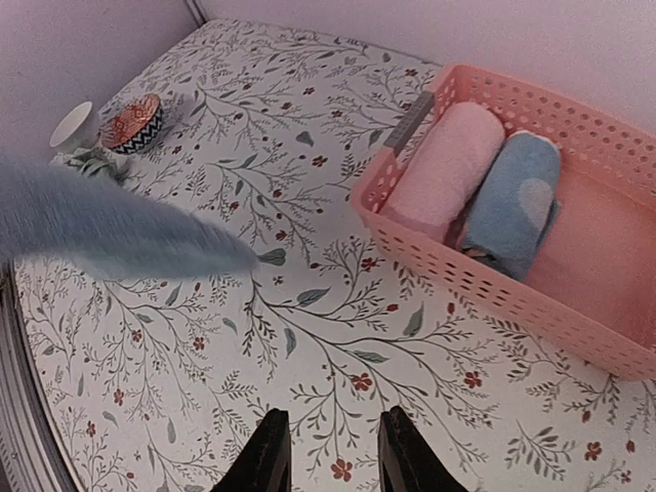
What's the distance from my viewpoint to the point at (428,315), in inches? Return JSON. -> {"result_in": 11.1}
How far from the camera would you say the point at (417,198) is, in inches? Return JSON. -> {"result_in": 10.3}
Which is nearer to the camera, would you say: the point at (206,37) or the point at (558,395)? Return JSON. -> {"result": "point at (558,395)"}
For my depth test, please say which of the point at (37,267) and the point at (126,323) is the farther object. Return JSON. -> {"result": "point at (37,267)"}
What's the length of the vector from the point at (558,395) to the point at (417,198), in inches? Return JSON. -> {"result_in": 7.8}
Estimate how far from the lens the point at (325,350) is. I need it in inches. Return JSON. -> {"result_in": 11.4}
